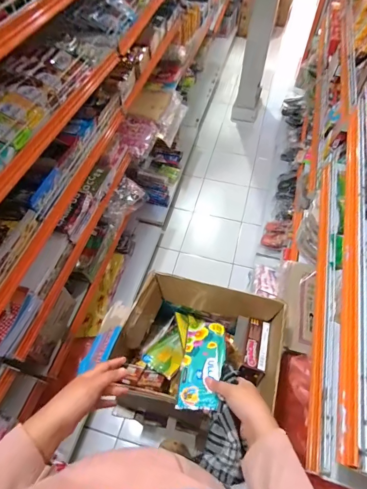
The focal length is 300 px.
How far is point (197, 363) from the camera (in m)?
0.618
